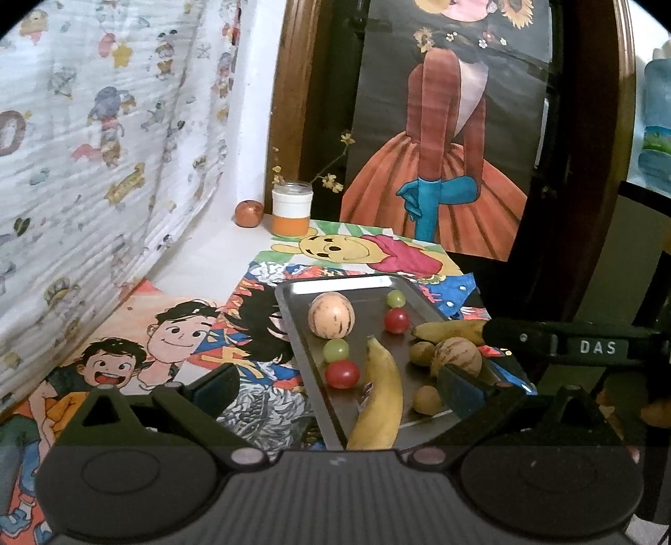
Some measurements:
Operator: Let me know how far beyond the point at (411, 426) the point at (214, 343) sits along the viewing direction.
Robot: 2 in
Operator: How much is the distance from the point at (216, 81) to the point at (100, 258)?
Robot: 14 in
Operator: I need to know which of the point at (491, 202) and the point at (122, 281) is farther from the camera.
Robot: The point at (491, 202)
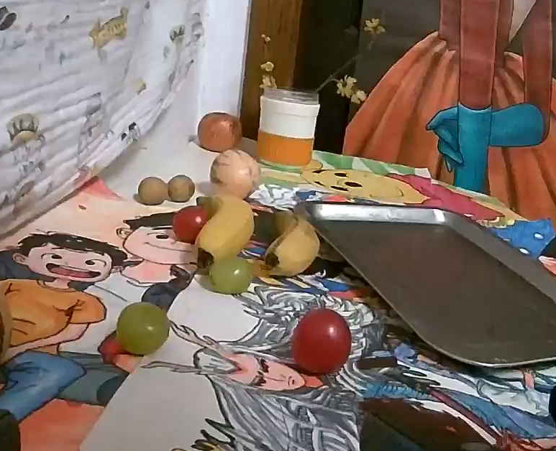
Operator: How much is the distance from the point at (417, 192) to the point at (464, 154)?
Robot: 15 in
Operator: I need to know which of the point at (417, 192) and the point at (501, 110) is farther from the camera.
Robot: The point at (501, 110)
